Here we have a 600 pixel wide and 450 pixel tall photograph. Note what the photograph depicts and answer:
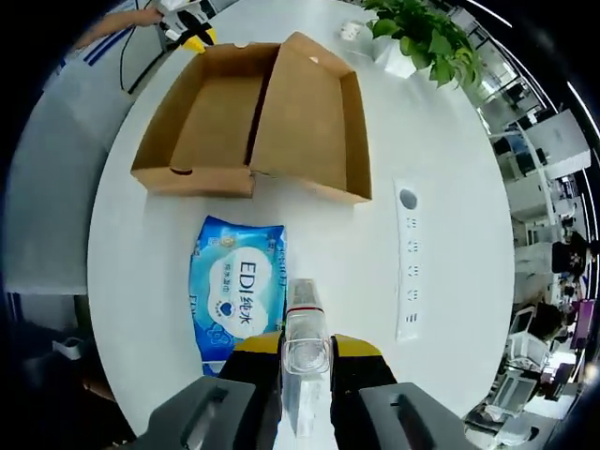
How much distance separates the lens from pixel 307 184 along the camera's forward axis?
8.08 inches

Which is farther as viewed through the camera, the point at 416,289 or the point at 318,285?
the point at 416,289

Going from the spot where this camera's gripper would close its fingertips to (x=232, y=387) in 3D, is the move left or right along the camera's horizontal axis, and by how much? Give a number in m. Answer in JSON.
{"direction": "left", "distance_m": 0.038}

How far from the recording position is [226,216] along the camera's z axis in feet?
0.833

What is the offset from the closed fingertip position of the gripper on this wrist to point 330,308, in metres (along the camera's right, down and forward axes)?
(0.020, 0.039, 0.141)

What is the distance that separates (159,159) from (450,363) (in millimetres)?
693

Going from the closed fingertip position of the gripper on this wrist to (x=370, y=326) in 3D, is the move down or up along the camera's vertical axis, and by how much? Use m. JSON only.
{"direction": "down", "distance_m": 0.076}

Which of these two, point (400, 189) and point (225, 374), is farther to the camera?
point (400, 189)

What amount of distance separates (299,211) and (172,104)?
0.270 m

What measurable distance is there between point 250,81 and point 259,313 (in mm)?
416

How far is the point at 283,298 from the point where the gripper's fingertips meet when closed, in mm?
105

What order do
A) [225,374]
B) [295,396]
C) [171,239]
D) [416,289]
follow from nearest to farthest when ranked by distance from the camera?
[225,374] < [295,396] < [171,239] < [416,289]

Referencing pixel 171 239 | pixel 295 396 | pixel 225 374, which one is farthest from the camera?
pixel 171 239

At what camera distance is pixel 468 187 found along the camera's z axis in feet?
1.251

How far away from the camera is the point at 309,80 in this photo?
24.7cm

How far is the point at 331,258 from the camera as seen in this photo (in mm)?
277

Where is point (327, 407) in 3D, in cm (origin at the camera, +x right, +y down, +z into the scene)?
(3.3, 27.7, 24.7)

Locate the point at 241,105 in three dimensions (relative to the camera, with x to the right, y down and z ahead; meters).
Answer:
(-0.118, -0.244, 0.276)

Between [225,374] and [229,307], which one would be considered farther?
[229,307]

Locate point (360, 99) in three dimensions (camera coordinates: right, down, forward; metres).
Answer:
(0.090, -0.245, 0.268)

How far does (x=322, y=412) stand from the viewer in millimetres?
243

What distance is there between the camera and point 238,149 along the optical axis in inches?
10.49

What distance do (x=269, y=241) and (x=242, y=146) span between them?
0.161 meters

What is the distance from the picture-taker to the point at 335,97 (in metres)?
0.286

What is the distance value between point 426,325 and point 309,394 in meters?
0.249

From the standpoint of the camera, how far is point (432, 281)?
314mm

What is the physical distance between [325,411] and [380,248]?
292 millimetres
